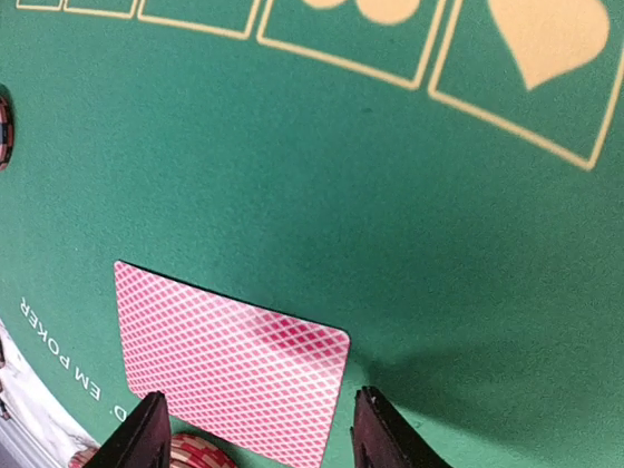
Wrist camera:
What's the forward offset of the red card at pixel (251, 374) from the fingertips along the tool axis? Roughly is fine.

2cm

